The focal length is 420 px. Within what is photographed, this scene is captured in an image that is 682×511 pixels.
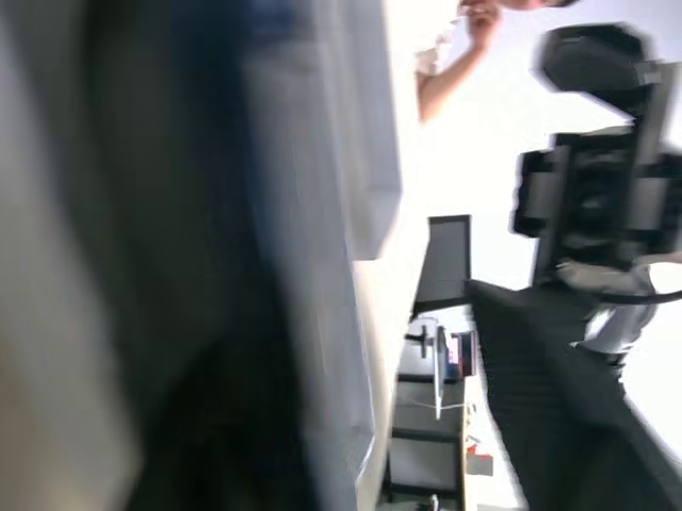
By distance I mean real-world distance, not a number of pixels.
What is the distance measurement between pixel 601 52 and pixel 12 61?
0.517 ft

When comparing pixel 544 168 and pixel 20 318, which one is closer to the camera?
pixel 20 318

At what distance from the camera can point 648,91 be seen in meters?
0.147

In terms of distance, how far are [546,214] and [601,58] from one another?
0.200 ft

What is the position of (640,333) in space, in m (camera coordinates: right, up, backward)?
(0.206, -0.051, -0.285)

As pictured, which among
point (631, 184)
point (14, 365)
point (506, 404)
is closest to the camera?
point (14, 365)

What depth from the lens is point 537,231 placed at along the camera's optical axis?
17.8cm

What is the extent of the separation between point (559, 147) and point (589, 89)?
0.027 meters

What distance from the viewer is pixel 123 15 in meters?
0.075

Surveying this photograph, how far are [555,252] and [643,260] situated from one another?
0.033 meters

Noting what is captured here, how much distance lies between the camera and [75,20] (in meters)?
0.069

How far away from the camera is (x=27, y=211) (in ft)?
0.204

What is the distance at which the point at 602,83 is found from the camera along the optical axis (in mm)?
142

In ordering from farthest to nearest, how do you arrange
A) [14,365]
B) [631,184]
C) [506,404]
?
1. [631,184]
2. [506,404]
3. [14,365]

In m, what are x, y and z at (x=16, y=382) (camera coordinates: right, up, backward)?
(-0.048, -0.018, -0.060)

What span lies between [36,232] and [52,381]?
0.024m

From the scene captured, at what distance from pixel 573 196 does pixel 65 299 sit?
174mm

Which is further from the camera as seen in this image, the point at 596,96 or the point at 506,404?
the point at 596,96

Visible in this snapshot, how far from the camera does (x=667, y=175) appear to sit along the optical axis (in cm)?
15.3

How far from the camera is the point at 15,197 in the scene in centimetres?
6.0

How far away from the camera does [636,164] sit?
15.2cm

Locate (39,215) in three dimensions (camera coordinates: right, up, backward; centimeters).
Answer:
(-4.7, 0.7, -6.4)
